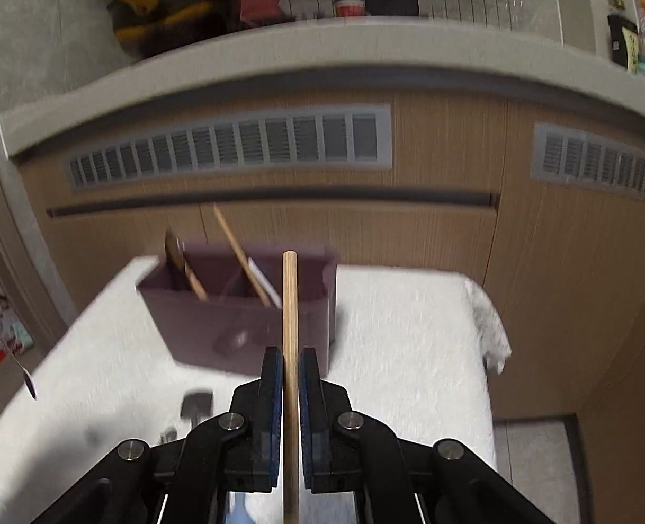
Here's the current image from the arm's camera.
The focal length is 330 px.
Query: Give me the depth of pixel column 295, row 44. [centimetres] No need to be exact. Digits only.
Result: 31
Query: how far away is pixel column 217, row 162 from the camera in this shot
[centimetres] No need to be exact. Digits only.
Result: 43
Query: How far is pixel column 445, row 187 from pixel column 356, row 422 (centimetres)? No need to be exact. Digits only.
Result: 38
Query: What distance separates pixel column 356, row 422 from the camera (centimetres)? No need to be exact. Digits only.
Result: 8
Query: How much distance separates the camera from pixel column 473, row 29 (centimetres)? No need to be exact. Digits only.
Result: 26
Query: Which has the larger distance to the camera, pixel column 445, row 187 or pixel column 321, row 8?
Result: pixel column 321, row 8
